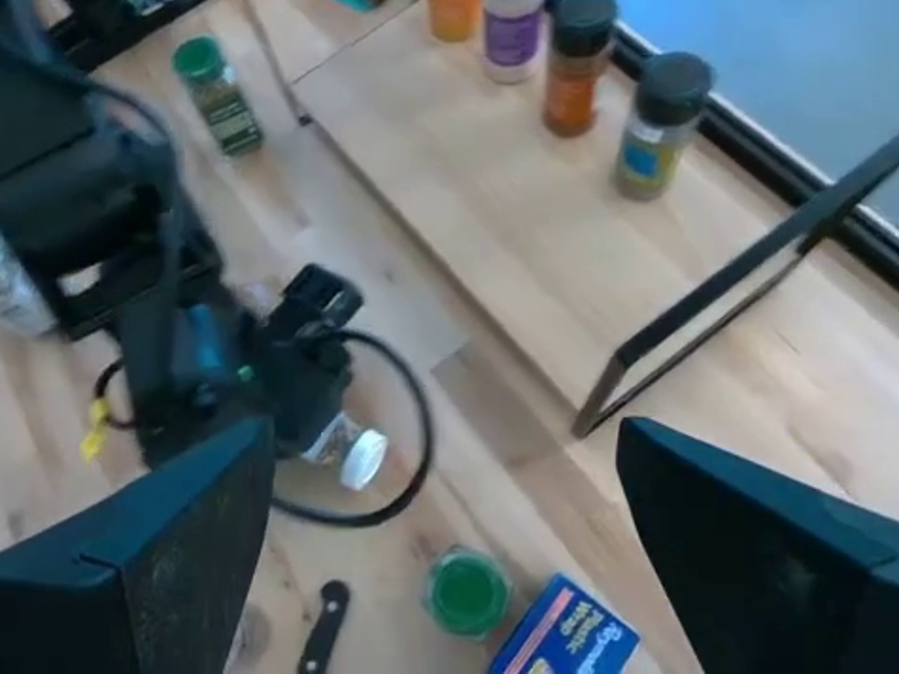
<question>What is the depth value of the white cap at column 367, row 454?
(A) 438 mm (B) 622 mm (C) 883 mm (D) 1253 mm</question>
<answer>(A)</answer>
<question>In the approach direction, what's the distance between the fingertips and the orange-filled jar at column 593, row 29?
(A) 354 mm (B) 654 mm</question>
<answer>(A)</answer>
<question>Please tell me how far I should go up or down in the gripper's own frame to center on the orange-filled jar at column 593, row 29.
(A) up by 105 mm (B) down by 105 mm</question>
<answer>(A)</answer>
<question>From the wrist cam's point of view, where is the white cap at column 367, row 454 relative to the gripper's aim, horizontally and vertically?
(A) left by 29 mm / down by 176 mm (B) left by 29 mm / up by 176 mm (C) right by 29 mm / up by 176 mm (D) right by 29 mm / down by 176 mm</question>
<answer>(A)</answer>
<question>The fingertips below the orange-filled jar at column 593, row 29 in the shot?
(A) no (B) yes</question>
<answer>(B)</answer>
